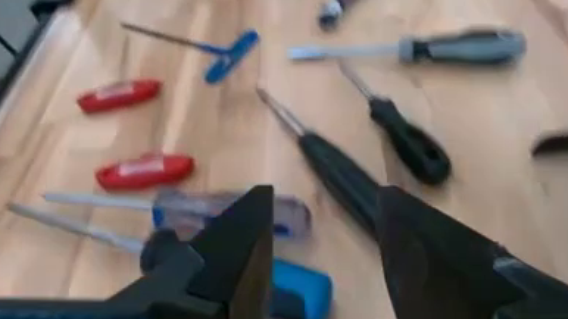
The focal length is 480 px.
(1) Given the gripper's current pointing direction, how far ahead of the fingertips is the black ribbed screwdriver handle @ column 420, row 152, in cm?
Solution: About 19.6 centimetres along the axis.
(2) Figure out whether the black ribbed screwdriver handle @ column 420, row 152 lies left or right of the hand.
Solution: Right, as far as I can tell.
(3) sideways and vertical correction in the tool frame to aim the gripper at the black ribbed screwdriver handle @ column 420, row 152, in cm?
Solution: Go 8.1 centimetres right and 7.8 centimetres down.
